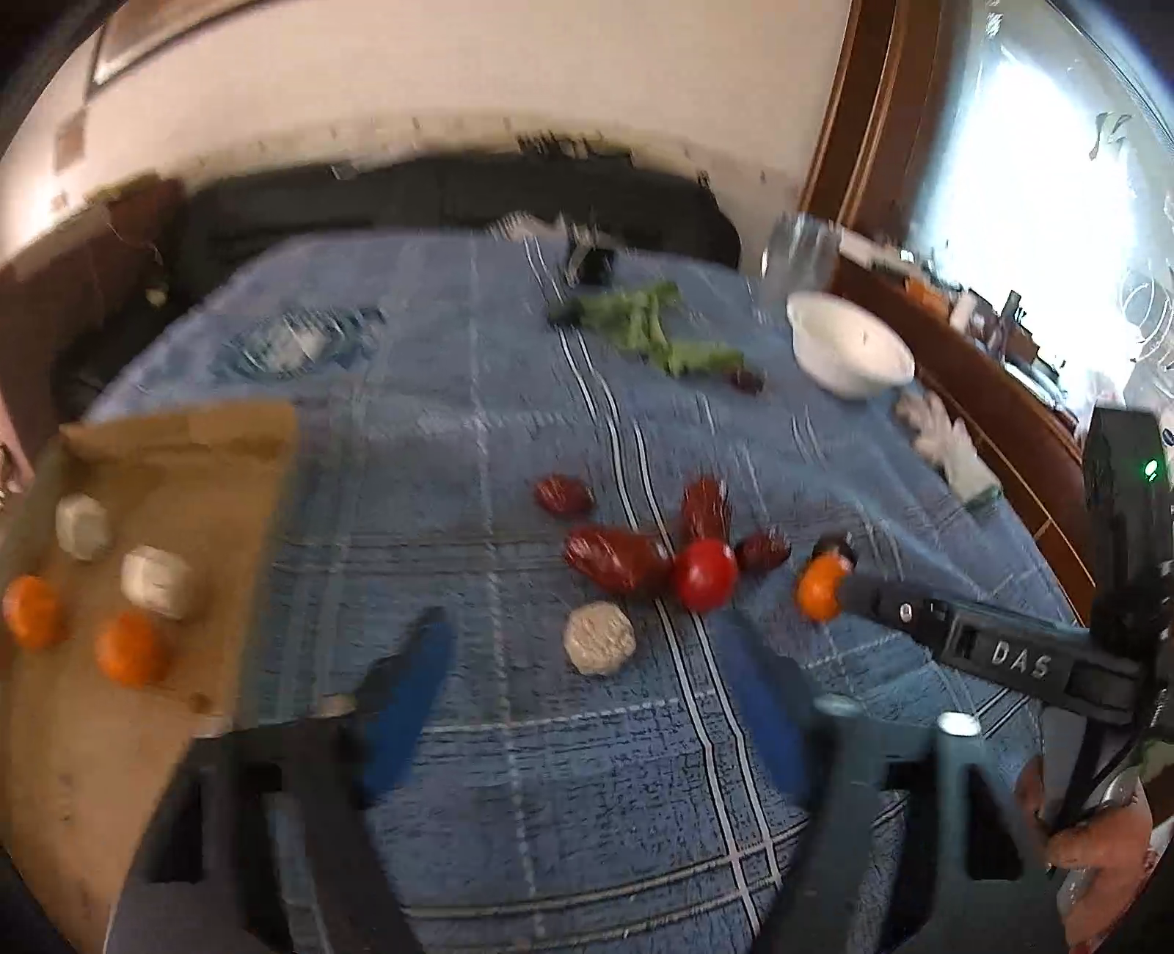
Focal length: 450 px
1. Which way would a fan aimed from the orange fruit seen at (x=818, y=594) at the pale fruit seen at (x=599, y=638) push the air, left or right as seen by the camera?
Left
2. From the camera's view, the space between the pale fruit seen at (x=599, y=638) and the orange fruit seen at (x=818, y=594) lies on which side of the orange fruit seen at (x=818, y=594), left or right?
Left
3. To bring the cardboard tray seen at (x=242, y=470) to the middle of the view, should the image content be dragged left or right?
Right
